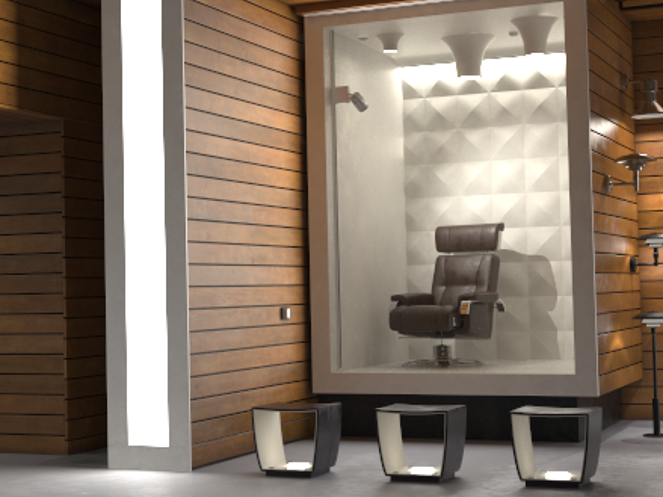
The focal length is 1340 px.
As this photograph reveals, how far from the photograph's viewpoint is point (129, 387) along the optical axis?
8.05 m

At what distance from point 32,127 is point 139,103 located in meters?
1.22

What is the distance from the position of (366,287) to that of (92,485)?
333cm

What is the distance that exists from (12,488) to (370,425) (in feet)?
9.82

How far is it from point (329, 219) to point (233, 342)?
4.82ft

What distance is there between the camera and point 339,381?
9.41 m

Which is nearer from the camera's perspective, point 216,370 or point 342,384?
point 216,370

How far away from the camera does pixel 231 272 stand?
845 centimetres

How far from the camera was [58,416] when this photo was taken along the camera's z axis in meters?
8.81

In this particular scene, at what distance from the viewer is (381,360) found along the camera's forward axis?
10.4 m

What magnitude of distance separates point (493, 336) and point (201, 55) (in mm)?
3793

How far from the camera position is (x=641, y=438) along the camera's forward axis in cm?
911

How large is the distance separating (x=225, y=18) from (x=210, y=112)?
0.66 metres

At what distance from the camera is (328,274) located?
945 centimetres

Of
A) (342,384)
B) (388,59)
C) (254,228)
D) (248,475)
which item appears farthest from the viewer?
(388,59)

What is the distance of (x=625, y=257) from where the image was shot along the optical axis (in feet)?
32.2

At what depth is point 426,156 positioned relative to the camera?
11.0m

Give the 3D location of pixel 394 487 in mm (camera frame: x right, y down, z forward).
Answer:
(334, 1263, 7115)

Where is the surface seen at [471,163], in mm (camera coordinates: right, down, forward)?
(1131, -684, 10818)

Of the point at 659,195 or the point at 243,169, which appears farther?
the point at 659,195

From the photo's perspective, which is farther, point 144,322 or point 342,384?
point 342,384

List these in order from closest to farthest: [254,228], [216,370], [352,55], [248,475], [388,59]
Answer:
[248,475] → [216,370] → [254,228] → [352,55] → [388,59]

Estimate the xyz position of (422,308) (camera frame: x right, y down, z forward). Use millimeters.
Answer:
(664, 443, 9859)
